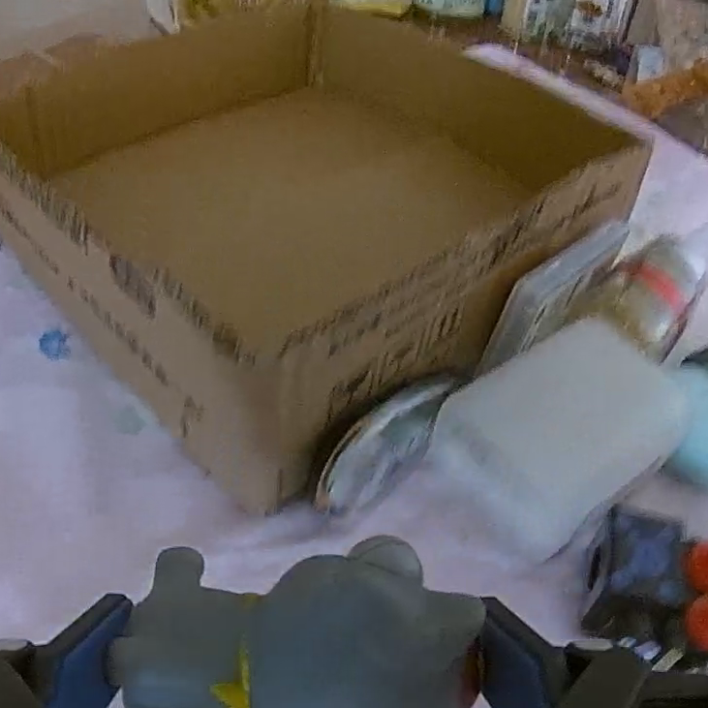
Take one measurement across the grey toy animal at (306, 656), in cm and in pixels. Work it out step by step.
Physical size ≈ 6.4 cm
Edge pixels: (108, 652), (475, 660)
Apparent size = sqrt((475 - 108)^2 + (660 - 652)^2) = 367 px
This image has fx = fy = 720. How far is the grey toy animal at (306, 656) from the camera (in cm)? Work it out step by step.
Distance = focal length * physical size / apparent size = 720 * 6.4 / 367 = 12.6 cm
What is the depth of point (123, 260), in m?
0.212
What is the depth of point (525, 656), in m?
0.106
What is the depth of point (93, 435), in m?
0.263
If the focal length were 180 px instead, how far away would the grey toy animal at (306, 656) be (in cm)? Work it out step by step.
Distance = focal length * physical size / apparent size = 180 * 6.4 / 367 = 3.1 cm
